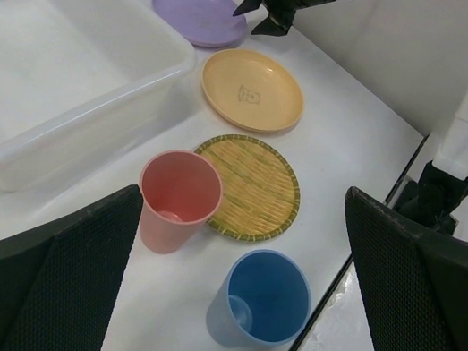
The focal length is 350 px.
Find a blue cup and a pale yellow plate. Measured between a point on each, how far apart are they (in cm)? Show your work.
Blue cup: at (259, 308), depth ≈ 41.7 cm
Pale yellow plate: at (248, 87), depth ≈ 66.7 cm
Gap in the image plane ≈ 31.0 cm
Depth gap = 66.7 − 41.7 = 25.0 cm
Total distance = √(gap in the image plane² + depth gap²) = √(31.0² + 25.0²) = 39.8 cm
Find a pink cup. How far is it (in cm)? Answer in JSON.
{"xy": [180, 183], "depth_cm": 41.7}
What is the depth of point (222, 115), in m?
0.600
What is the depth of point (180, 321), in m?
0.403
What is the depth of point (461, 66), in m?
0.703
